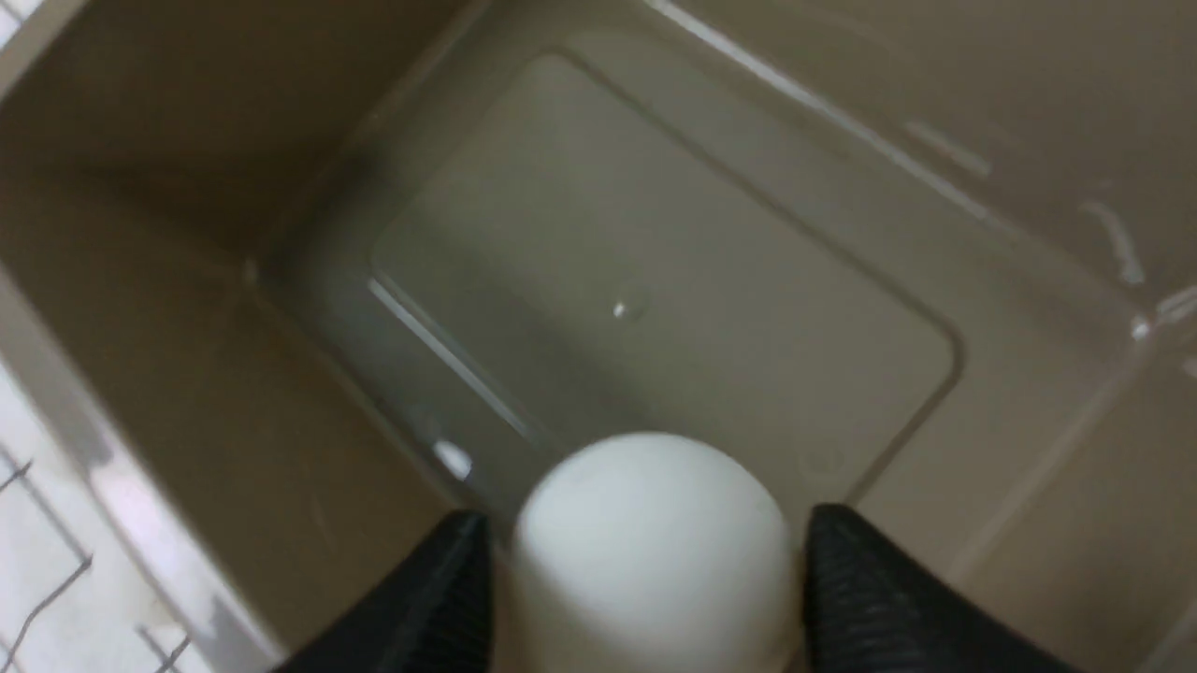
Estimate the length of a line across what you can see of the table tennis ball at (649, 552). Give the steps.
Physical span ≈ 3.7 cm
Edge pixels: (511, 552), (795, 552)
Span in the image = 795 - 511 = 284 px
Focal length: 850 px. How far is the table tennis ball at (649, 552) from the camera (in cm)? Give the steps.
Depth = focal length * physical span / span in the image = 850 * 3.7 / 284 = 11.1 cm
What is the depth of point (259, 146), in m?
0.28
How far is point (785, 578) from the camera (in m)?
0.11
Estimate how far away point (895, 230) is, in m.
0.26
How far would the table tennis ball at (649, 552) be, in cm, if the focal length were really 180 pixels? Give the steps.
Depth = focal length * physical span / span in the image = 180 * 3.7 / 284 = 2.3 cm
